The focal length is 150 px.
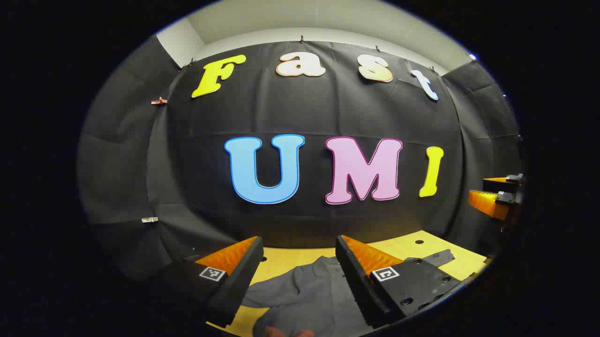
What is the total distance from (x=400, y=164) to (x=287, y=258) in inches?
28.23

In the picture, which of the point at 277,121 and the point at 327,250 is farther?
the point at 327,250

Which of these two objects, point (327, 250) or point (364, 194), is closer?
point (364, 194)

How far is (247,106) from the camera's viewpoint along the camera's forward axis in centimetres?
57.2

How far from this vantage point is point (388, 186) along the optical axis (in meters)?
0.584

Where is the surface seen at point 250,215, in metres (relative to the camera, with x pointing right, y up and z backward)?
(-0.226, -0.227, -0.639)

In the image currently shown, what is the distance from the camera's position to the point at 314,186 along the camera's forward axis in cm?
60.4

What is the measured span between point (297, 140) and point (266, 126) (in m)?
0.146

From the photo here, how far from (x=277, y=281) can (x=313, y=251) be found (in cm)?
29.2

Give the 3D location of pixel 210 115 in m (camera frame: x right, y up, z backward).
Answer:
(-0.421, 0.304, -0.570)

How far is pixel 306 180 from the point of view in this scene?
0.601 meters

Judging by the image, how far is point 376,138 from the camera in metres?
0.566

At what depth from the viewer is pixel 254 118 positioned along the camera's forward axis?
57.5cm

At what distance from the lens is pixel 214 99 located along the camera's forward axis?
0.564 meters

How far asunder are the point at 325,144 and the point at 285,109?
23.7 cm

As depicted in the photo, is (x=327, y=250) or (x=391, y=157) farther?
(x=327, y=250)

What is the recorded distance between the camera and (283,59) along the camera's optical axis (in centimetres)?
55.8

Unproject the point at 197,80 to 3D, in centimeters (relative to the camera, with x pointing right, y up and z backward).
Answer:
(-59.1, 59.9, -55.1)

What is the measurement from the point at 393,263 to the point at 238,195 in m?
0.636

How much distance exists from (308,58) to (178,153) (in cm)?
86.1

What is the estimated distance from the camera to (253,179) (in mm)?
594
